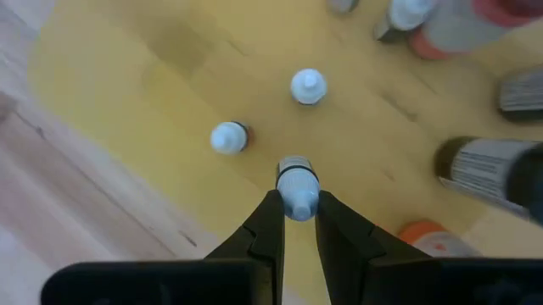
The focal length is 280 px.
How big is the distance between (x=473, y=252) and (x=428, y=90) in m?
0.098

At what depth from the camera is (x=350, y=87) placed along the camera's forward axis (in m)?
0.172

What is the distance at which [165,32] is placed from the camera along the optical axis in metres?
0.179

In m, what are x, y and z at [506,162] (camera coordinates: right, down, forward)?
(0.100, 0.003, 0.117)

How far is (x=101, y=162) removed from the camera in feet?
0.633

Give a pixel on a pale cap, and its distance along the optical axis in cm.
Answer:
(296, 183), 10.2 cm

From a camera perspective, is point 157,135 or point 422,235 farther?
point 157,135

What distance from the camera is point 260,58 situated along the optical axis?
0.575ft

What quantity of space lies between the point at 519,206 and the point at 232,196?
0.484 ft

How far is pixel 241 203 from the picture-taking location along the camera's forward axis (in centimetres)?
18.7

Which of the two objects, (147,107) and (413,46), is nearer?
(413,46)

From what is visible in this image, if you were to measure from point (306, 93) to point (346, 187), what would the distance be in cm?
7.4

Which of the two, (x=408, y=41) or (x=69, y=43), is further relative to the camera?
(x=69, y=43)

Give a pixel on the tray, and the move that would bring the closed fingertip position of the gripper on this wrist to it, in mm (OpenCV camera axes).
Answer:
(170, 76), offset (-78, -70, 73)

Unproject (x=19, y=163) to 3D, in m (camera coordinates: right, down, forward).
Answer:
(-0.184, 0.007, 0.199)

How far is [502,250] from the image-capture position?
17.6 cm

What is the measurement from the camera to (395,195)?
177mm

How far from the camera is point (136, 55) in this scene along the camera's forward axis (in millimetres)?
182

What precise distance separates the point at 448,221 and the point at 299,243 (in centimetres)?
9.7
